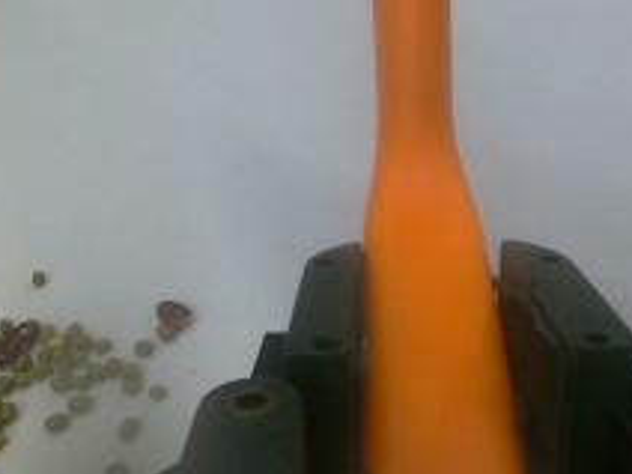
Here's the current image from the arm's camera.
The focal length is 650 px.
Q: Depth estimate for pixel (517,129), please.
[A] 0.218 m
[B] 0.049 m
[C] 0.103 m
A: A
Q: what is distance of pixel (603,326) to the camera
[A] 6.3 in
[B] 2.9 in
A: B
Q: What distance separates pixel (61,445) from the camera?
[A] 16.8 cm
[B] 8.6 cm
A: A
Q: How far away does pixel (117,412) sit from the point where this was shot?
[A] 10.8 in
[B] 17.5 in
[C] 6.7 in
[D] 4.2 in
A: C
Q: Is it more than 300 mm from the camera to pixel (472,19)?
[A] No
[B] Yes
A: A
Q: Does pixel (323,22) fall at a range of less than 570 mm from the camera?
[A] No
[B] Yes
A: B
